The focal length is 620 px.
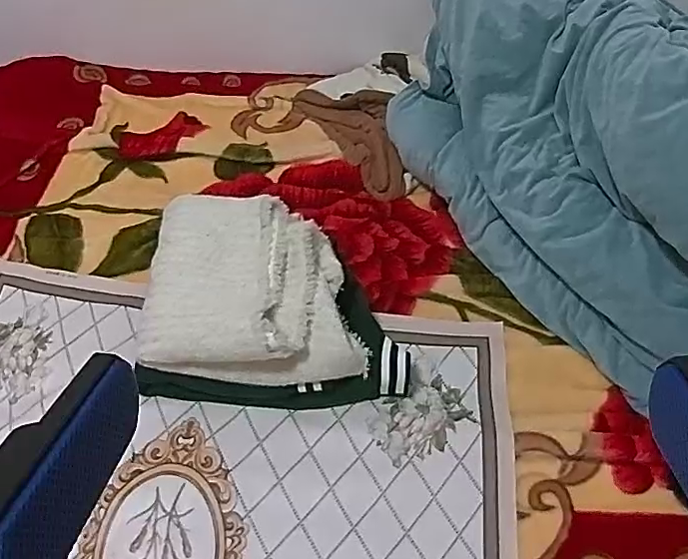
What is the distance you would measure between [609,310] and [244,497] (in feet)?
2.109

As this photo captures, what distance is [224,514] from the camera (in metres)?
0.800

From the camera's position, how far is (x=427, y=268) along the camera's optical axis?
113.7 cm

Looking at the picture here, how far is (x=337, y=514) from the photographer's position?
814 mm

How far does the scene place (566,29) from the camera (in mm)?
1072

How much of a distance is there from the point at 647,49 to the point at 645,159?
210 mm

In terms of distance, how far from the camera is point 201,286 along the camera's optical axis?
859 millimetres

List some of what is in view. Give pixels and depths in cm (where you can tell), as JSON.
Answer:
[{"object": "folded white fluffy garment", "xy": [248, 294], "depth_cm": 84.6}, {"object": "brown garment", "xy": [367, 130]}, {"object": "folded dark green garment", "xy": [278, 389], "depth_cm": 91.2}, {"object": "white floral mat", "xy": [278, 554], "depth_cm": 76.7}, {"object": "bunched teal duvet", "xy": [637, 165], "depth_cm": 88.8}]

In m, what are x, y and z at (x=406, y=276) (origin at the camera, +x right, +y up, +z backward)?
(0.114, 0.006, -1.122)

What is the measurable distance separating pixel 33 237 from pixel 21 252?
0.143ft

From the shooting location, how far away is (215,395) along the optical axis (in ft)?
3.015

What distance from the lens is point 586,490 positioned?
0.838m

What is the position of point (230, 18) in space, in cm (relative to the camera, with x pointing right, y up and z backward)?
(-28.3, 61.4, -136.3)

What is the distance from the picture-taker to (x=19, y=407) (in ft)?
2.921

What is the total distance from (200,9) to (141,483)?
1.069 meters
